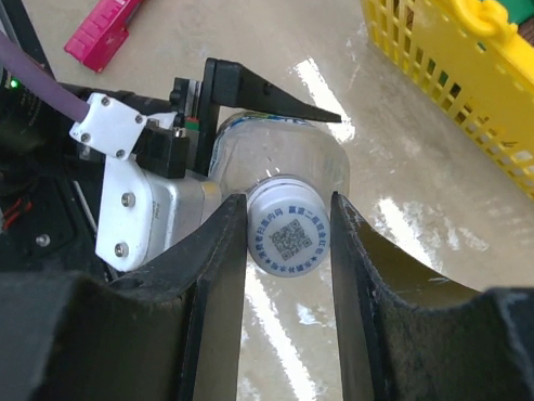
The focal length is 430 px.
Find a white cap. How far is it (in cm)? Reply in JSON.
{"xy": [288, 219], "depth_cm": 13.6}
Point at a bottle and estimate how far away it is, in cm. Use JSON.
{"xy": [278, 154], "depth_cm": 17.9}
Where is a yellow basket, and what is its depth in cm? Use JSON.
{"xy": [450, 40], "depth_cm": 29.8}
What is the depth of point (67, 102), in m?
0.139
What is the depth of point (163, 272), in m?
0.079
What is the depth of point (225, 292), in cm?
9.1
